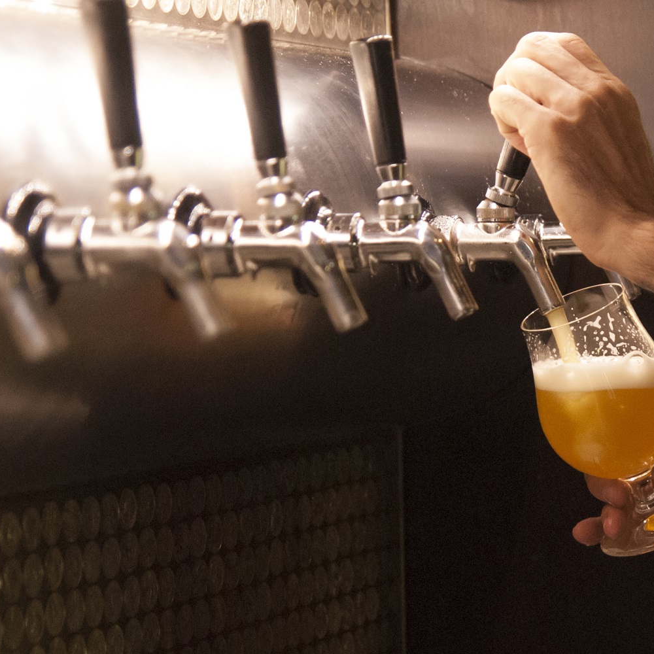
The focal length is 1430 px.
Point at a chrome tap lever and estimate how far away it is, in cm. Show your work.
Pixel: (277, 195)
Endpoints: (233, 25), (339, 330)
Apparent size = sqrt((339 - 233)^2 + (330 - 25)^2) = 323 px
Actual size ≈ 16.4 cm
Distance = focal length * actual size / apparent size = 1430 * 16.4 / 323 = 72.6 cm
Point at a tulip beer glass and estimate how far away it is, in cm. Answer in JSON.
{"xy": [610, 408], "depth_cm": 87.6}
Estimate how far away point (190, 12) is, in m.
0.967
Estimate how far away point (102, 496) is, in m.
0.953
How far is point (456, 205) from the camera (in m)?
0.943
